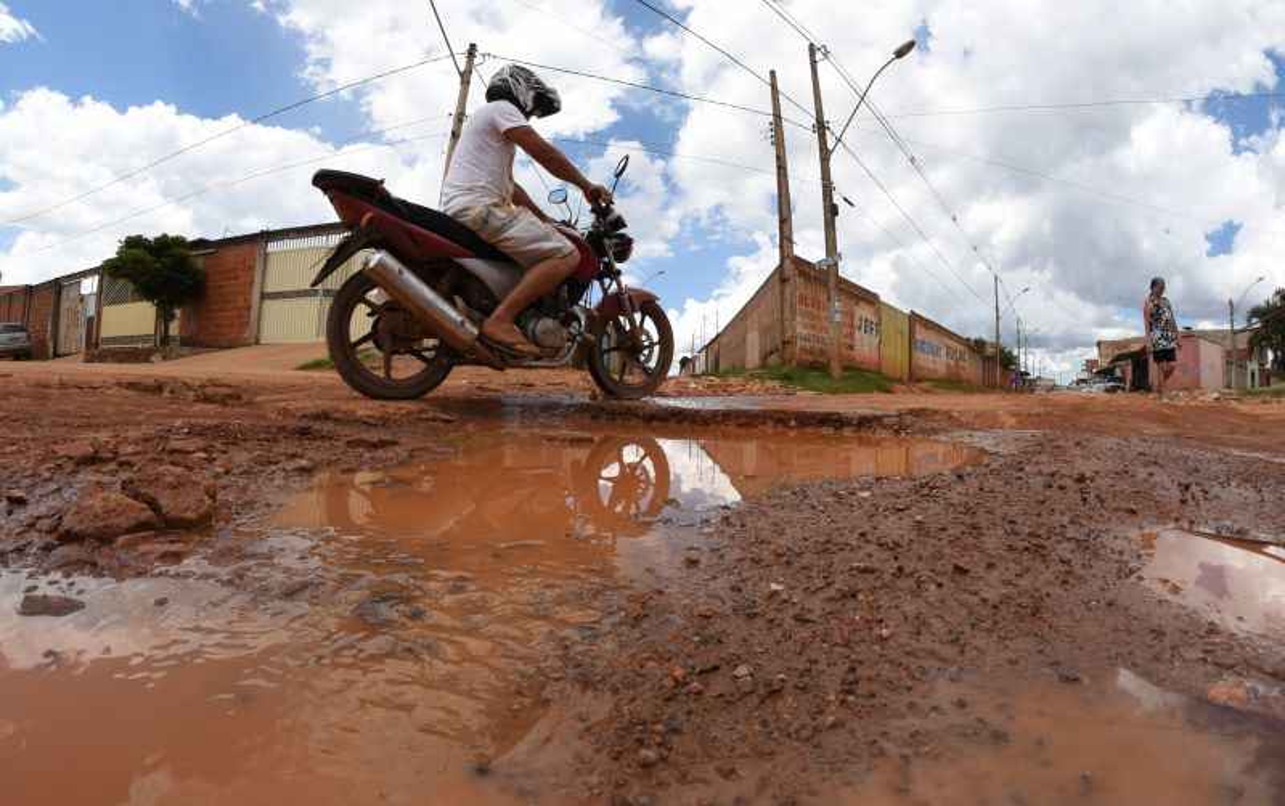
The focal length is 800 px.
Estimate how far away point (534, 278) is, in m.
4.055
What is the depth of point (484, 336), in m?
4.060
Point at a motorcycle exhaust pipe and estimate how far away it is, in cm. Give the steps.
Position in the image: (426, 305)
Edge pixels: (367, 256), (501, 366)
Apparent size = sqrt((501 - 367)**2 + (366 - 256)**2) = 173 px
Actual size ~ 85.3 cm
Distance = focal length * actual size / apparent size = 800 * 85.3 / 173 = 394.5 cm
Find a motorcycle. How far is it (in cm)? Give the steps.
Position in the image: (466, 284)
Edge pixels: (318, 272), (672, 329)
Apparent size = sqrt((672 - 318)**2 + (329 - 272)**2) = 359 px
Actual size ~ 189.9 cm
Distance = focal length * actual size / apparent size = 800 * 189.9 / 359 = 423.2 cm
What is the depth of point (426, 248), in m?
4.007
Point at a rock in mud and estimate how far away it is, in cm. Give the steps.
Position in the image: (105, 516)
Edge pixels: (63, 519), (155, 512)
Apparent size = sqrt((155 - 63)**2 + (519 - 512)**2) = 92 px
Actual size ~ 22.8 cm
Distance = focal length * actual size / apparent size = 800 * 22.8 / 92 = 198.3 cm
